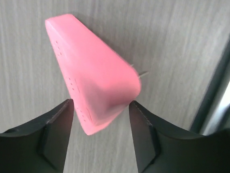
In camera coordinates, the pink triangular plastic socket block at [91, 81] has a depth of 13.5cm.
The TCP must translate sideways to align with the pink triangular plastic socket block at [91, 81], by 0.8cm to the left.
